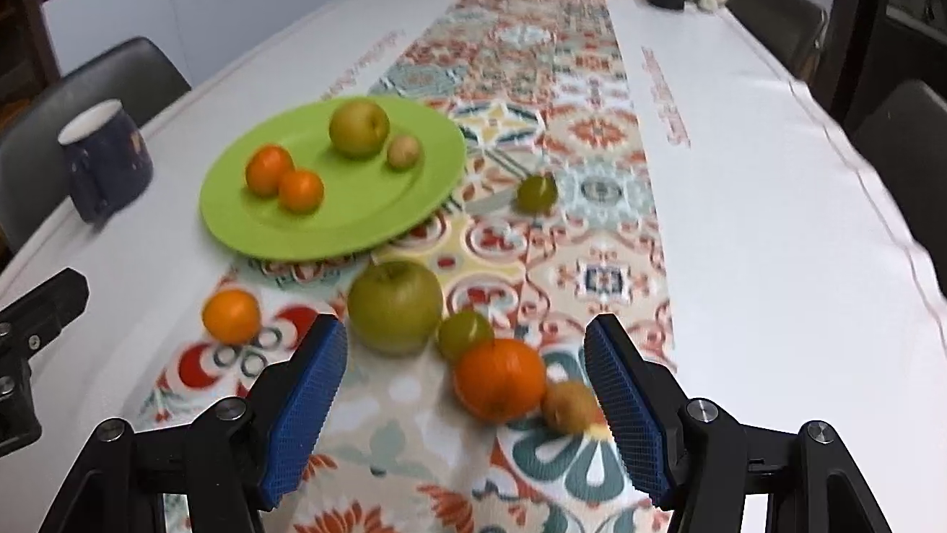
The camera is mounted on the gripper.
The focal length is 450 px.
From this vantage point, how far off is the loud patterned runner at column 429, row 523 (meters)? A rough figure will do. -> 0.16 m, roughly.
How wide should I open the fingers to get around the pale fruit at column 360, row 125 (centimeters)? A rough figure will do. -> It's about 5 cm across.
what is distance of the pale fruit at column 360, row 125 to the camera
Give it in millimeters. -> The camera is 344 mm from the pale fruit at column 360, row 125.
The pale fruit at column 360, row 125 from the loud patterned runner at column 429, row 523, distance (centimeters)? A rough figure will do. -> They're about 28 cm apart.
